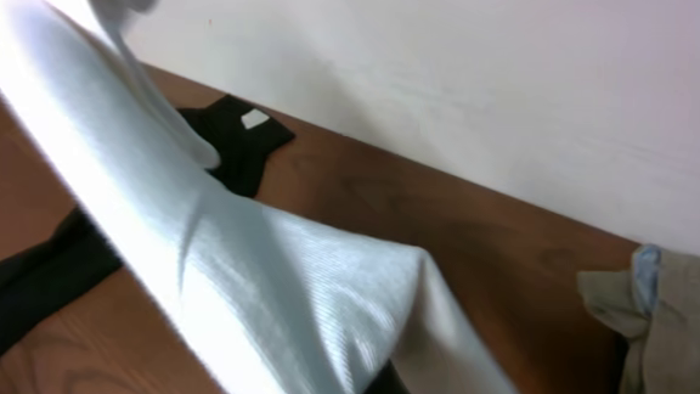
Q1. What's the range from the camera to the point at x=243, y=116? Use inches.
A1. 31.6

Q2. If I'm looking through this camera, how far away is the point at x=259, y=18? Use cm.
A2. 68.1

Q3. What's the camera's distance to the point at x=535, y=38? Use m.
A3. 0.477

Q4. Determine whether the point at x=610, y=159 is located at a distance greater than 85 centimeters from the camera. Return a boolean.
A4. False

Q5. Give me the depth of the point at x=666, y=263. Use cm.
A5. 45.8

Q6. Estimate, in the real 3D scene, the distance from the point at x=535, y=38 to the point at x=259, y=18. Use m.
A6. 0.448

